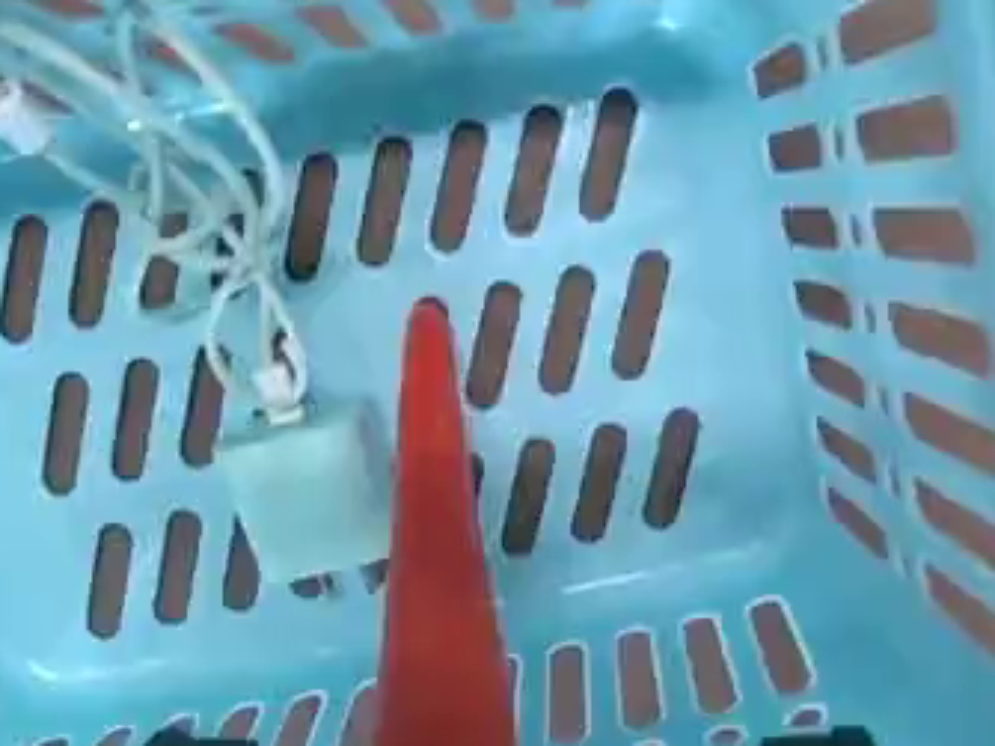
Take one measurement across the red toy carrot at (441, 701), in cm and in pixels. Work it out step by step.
Physical span ≈ 2.9 cm
Endpoints: (377, 709), (510, 694)
Span in pixels = √((510 - 377)² + (709 - 694)²) = 134 px
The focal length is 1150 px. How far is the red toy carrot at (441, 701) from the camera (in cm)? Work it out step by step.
Distance = focal length × physical span / span in pixels = 1150 × 2.9 / 134 = 24.9 cm
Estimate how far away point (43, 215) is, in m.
0.33
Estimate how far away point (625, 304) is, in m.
0.34
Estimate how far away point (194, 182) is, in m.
0.33
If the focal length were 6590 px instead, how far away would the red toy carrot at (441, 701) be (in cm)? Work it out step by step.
Distance = focal length × physical span / span in pixels = 6590 × 2.9 / 134 = 142.6 cm
